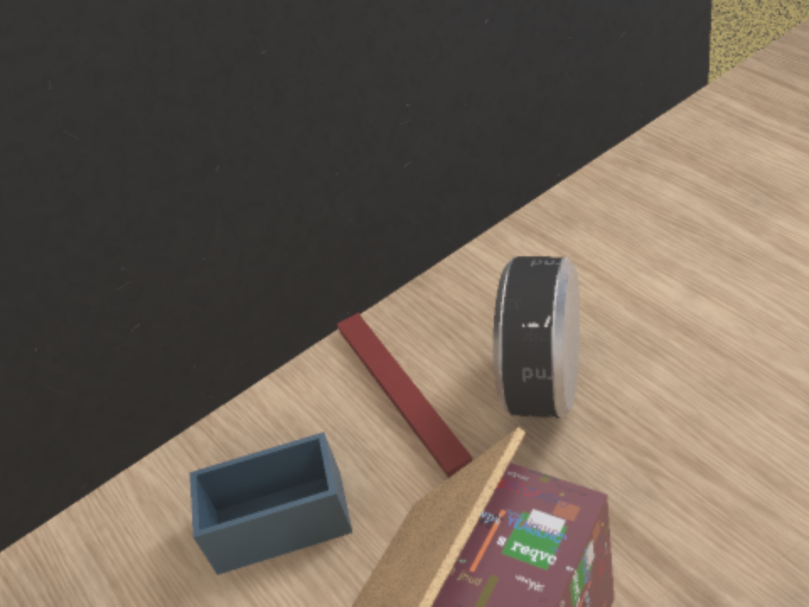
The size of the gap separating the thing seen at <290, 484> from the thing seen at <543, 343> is 91 mm.
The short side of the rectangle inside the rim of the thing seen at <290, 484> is 34 mm.
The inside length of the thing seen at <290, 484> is 65 mm.
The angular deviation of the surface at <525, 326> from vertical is 54 degrees.
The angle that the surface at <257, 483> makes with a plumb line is 0 degrees.
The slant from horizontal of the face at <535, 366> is 64 degrees.
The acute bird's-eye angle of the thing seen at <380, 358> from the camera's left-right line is 62 degrees.
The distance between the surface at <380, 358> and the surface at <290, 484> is 94 mm.
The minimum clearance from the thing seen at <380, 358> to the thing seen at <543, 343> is 30 mm.
